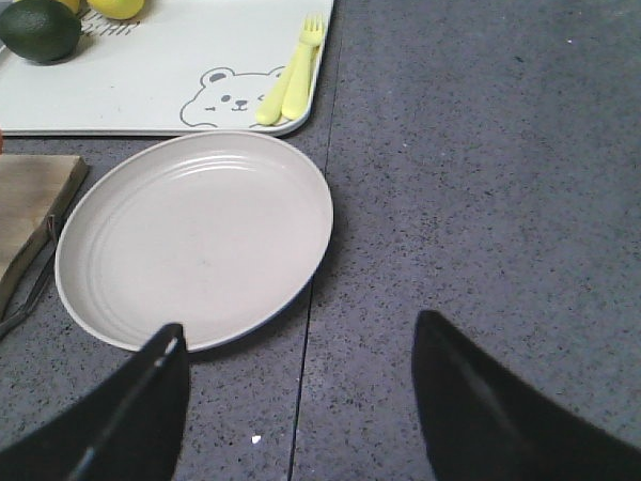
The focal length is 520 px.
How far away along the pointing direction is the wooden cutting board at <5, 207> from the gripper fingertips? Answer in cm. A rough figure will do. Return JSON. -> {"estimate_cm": 31}
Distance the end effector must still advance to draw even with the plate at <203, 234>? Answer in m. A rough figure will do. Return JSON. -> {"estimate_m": 0.27}
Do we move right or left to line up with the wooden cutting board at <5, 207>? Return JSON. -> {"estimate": "left"}
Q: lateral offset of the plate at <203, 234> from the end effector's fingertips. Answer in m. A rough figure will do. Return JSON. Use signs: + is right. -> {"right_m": -0.08}
